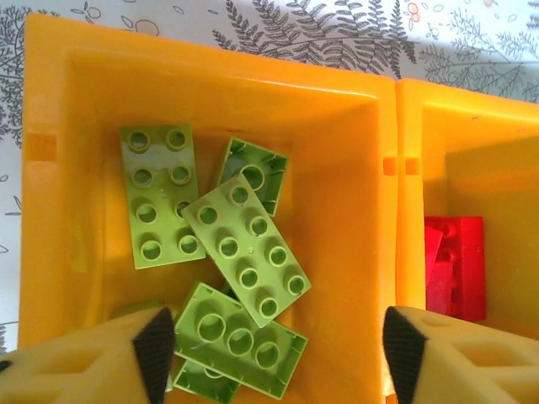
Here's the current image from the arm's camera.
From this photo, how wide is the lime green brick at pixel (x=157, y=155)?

About 1.2 inches.

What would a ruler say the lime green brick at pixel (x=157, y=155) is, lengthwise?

About 2.4 inches.

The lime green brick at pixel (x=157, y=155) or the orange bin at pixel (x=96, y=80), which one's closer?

The orange bin.

